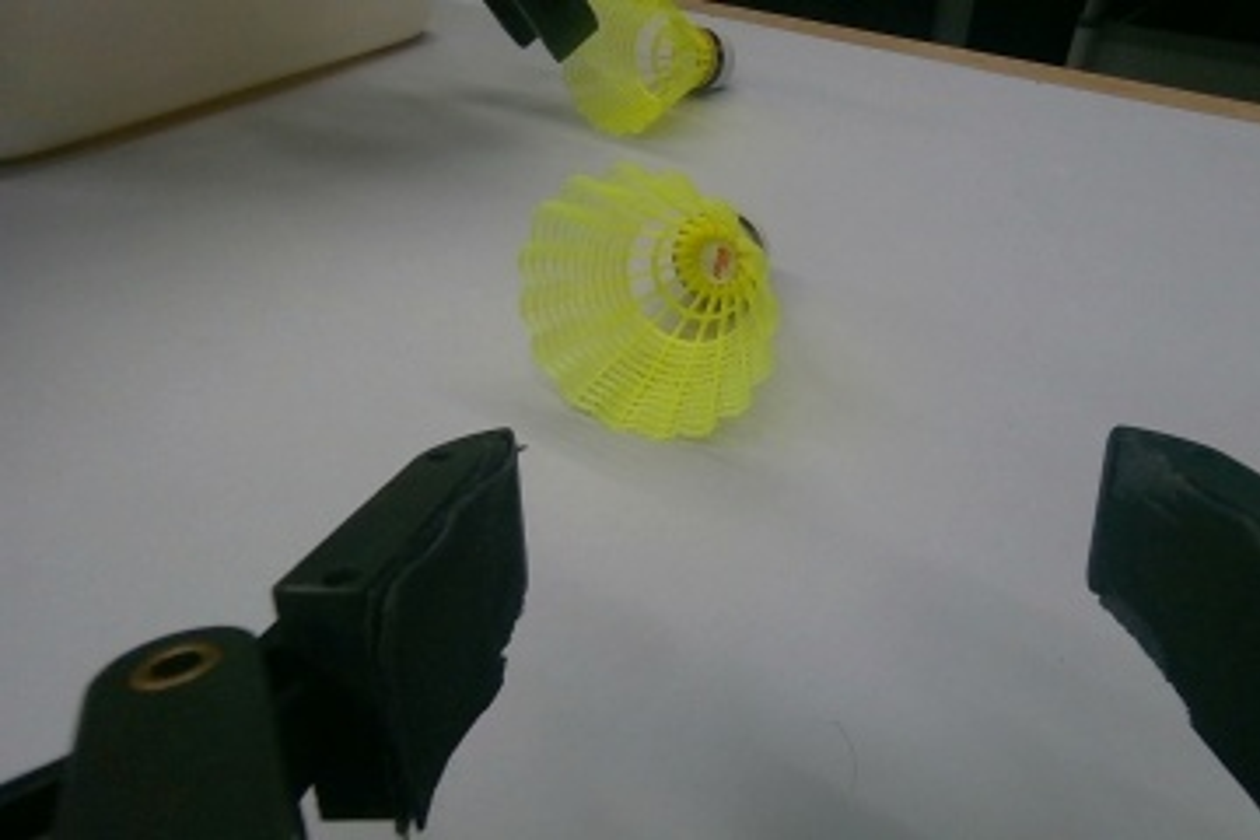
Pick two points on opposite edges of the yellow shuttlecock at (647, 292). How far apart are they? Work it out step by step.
Physical span ≈ 6.4 cm
Edges: (647, 173), (647, 435)
Span in pixels = 435 - 173 = 262 px
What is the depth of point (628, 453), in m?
0.187
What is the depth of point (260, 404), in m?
0.196
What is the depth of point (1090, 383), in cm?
21.2
